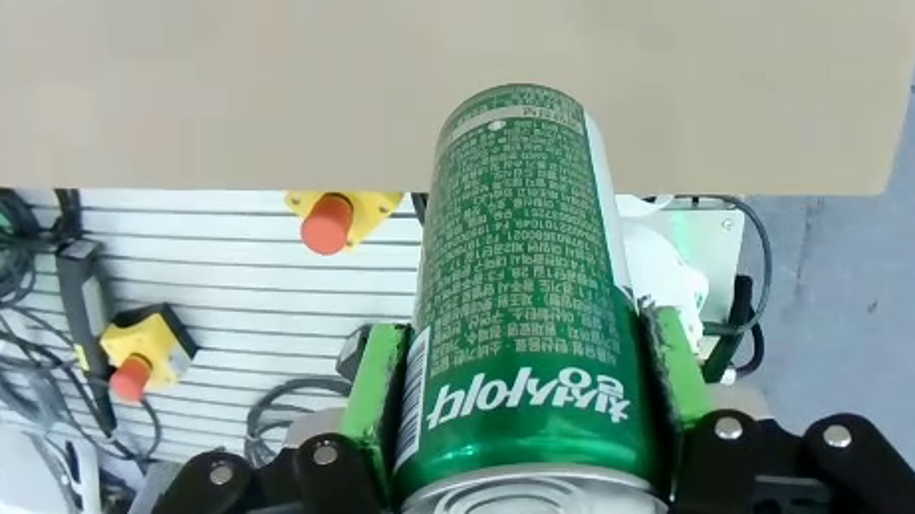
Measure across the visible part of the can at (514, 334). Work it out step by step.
True size ~ 4.4 cm
Edge pixels: (415, 334), (638, 334)
Apparent size = 638 - 415 = 223 px
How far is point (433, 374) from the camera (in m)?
0.126
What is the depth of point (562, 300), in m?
0.137
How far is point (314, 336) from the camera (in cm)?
71.2
